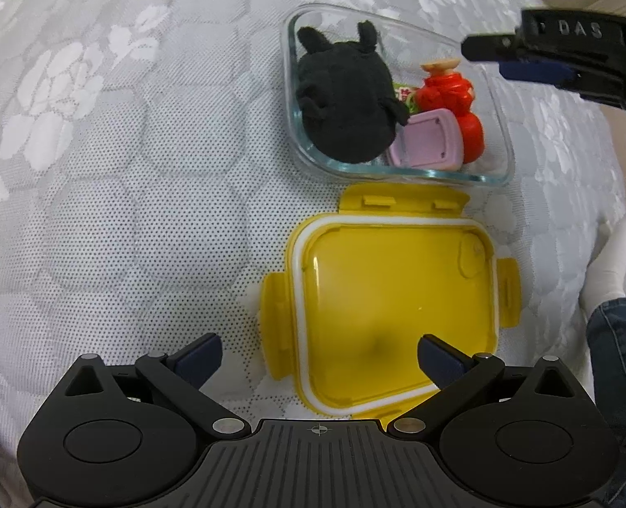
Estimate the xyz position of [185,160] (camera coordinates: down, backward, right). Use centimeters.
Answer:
(-6.3, -18.7, -8.5)

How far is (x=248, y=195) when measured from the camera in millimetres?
200

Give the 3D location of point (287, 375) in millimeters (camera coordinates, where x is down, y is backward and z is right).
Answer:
(81, -194, -18)

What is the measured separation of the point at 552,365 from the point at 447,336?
6.55 inches

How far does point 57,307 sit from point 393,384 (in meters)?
0.24

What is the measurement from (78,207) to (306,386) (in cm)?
19.4

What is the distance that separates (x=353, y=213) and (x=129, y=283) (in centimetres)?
15.7

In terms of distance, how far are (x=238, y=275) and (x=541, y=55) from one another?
0.716ft

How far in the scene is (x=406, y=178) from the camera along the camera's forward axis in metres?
0.18

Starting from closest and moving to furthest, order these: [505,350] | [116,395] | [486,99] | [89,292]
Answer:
[116,395], [89,292], [505,350], [486,99]

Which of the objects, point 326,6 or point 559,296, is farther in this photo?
point 559,296

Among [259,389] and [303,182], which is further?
[303,182]

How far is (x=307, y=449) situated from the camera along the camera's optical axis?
52 mm

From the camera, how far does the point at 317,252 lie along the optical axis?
201 millimetres

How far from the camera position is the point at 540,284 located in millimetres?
284

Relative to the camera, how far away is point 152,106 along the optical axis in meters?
0.18

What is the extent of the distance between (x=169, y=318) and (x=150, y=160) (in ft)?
0.35

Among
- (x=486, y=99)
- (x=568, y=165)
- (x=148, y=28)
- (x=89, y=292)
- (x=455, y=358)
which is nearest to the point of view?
(x=455, y=358)

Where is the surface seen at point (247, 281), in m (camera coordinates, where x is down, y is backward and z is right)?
(0.017, -0.194, -0.042)

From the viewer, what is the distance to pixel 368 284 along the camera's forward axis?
0.21 m

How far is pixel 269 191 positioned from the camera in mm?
204

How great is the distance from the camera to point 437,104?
209mm

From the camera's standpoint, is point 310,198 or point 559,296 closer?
point 310,198
